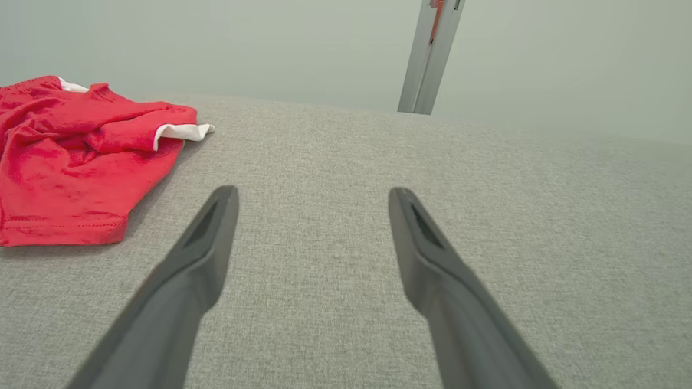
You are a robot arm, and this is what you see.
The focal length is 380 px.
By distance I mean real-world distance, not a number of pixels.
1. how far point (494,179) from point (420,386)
They're about 22.4 centimetres apart.
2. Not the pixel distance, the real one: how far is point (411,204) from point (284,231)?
The distance is about 18.2 centimetres.
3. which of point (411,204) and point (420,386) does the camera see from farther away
Point (420,386) is the farther one.
